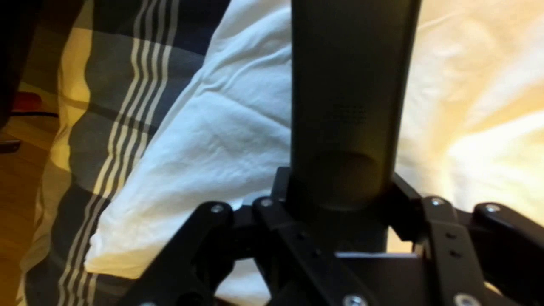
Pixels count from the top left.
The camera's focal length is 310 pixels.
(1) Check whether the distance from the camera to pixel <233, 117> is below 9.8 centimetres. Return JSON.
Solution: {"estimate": false}
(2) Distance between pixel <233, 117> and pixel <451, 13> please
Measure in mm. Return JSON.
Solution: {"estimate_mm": 147}
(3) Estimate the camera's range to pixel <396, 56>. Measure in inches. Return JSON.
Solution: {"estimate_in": 4.6}
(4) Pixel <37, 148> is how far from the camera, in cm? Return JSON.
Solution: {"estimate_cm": 104.1}
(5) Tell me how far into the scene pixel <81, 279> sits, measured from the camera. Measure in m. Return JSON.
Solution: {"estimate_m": 0.297}
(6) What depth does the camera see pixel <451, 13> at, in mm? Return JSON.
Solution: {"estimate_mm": 183}
